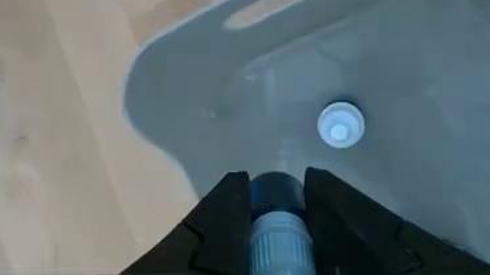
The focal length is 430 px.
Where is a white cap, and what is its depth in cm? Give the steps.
Pixel: (341, 120)
Edges: (318, 124), (364, 124)
Apparent span = 364 − 318 = 46 px
Actual span ≈ 1.7 cm
Distance = focal length × actual span / apparent span = 430 × 1.7 / 46 = 15.9 cm
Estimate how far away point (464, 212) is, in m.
0.182
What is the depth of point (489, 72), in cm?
17.6
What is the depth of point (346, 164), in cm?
19.7
